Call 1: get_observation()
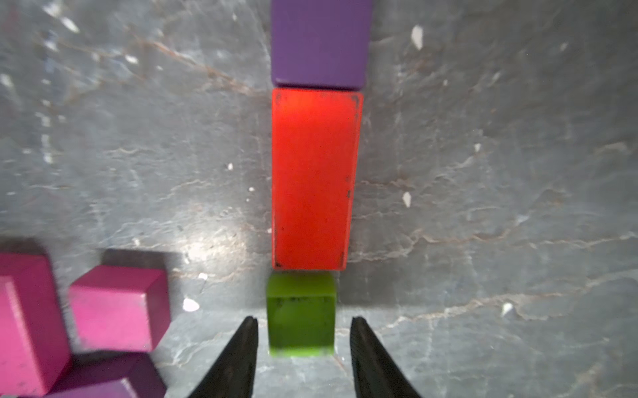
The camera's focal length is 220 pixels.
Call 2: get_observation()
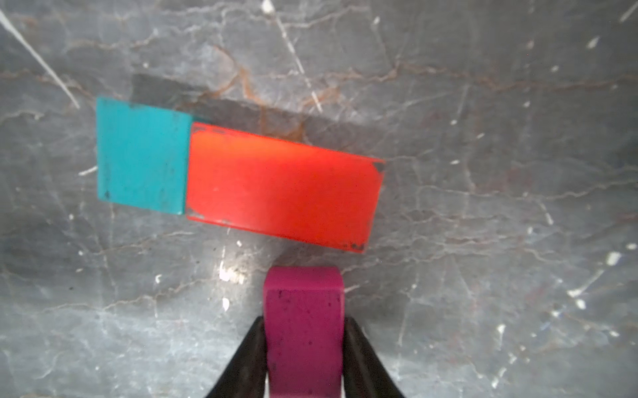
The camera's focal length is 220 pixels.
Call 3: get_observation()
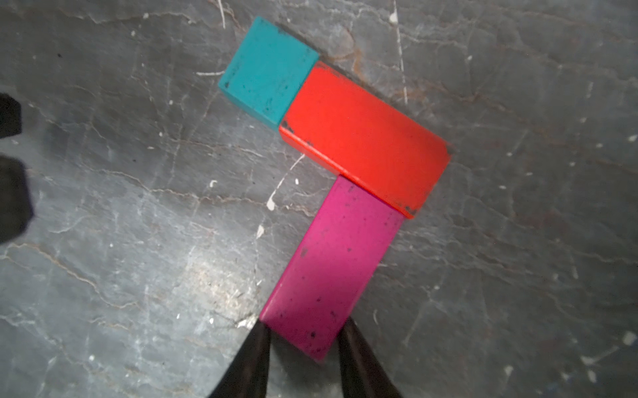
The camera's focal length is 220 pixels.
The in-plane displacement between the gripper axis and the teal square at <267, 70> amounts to 1.6 centimetres to the left and 9.1 centimetres up.
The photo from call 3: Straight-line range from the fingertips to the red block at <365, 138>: 7.5 centimetres.
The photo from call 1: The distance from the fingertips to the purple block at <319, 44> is 9.8 centimetres.
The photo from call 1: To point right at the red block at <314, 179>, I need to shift 0.2 centimetres to the right and 5.9 centimetres up.
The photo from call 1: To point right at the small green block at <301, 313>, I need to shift 0.3 centimetres to the left and 0.8 centimetres up.
